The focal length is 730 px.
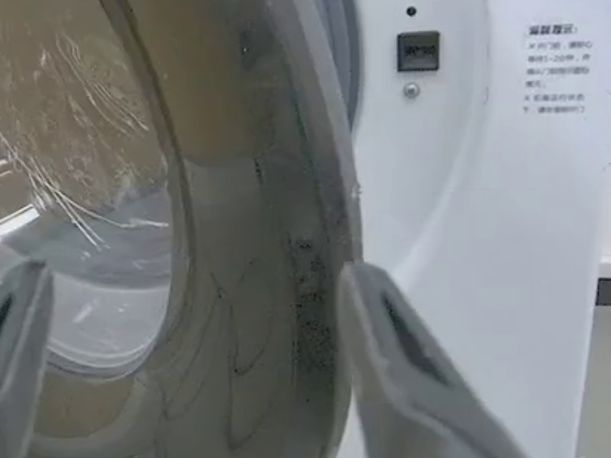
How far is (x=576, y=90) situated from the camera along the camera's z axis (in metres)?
0.390

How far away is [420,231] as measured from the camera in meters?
0.461

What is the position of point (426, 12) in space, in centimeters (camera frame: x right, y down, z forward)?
(6.3, -11.6, 40.4)

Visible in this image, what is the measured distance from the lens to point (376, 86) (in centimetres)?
42.8

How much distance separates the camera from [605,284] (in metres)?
0.983

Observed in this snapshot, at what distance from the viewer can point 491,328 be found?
0.464m

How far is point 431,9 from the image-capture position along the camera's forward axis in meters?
0.403

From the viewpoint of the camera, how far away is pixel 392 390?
0.089 meters

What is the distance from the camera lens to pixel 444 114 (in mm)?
428

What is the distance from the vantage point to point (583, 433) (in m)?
0.806
